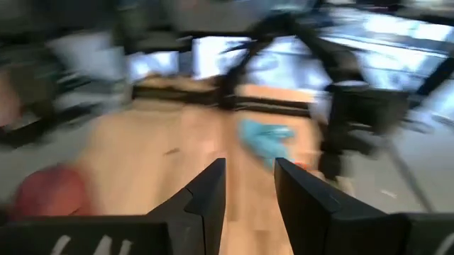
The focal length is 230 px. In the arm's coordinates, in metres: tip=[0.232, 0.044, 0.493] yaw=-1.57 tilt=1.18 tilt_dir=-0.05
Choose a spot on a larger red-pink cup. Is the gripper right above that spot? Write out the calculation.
Larger red-pink cup: at (50, 191)
Going straight down, the gripper lands: below the picture
Offset right in the picture ≈ -0.241 m
Offset up in the picture ≈ 0.105 m
Picture right, in the arm's axes = (cos(yaw), sin(yaw)) = (cos(-1.57), sin(-1.57)) = (0.001, -1.000)
Picture up, in the arm's axes = (-sin(yaw), cos(yaw)) = (1.000, 0.001)
Move = offset right × picture right + offset up × picture up = -0.241 × (0.001, -1.000) + 0.105 × (1.000, 0.001) = (0.105, 0.241) m
Goal = tip + move = (0.232, 0.044) + (0.105, 0.241) = (0.337, 0.285) m
Distance to move = √(0.105² + 0.241²) = 0.263 m
Lined up (within 0.02 m)? 0.263 ≥ 0.02, so no
